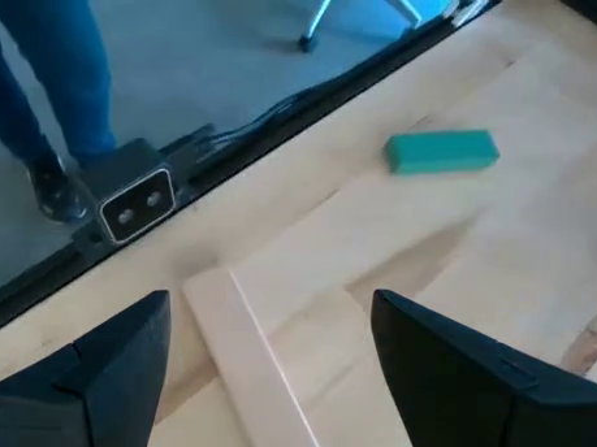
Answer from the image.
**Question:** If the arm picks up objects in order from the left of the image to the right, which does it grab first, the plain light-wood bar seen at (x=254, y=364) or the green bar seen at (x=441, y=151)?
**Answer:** The plain light-wood bar.

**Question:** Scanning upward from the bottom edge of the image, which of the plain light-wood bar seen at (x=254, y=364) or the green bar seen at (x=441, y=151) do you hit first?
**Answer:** The plain light-wood bar.

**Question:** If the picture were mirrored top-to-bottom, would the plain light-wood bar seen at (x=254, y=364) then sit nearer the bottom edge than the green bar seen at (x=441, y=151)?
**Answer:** No.

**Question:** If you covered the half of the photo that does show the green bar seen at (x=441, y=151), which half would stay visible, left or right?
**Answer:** Left.

